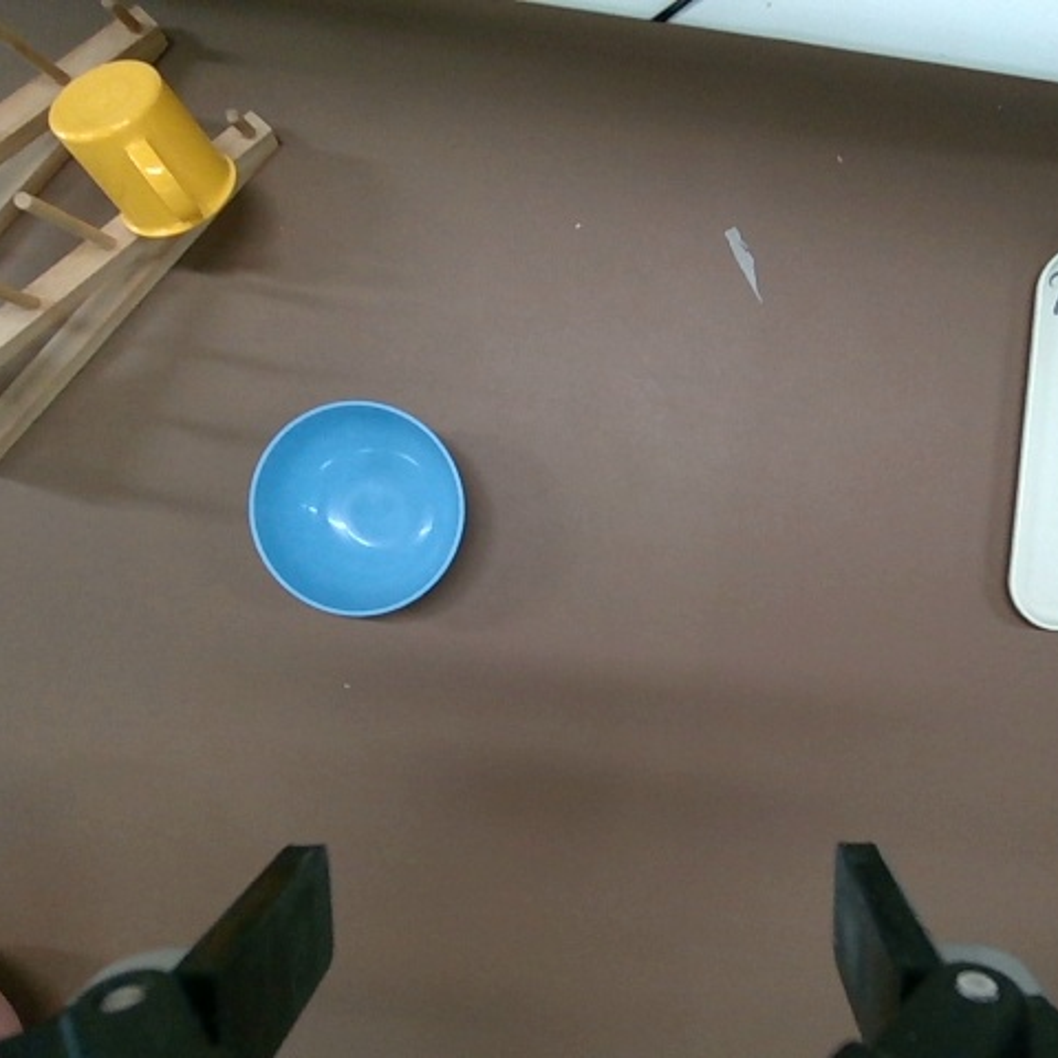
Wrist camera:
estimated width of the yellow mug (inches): 2.5
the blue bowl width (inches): 5.3
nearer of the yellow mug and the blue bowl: yellow mug
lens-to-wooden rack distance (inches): 21.1
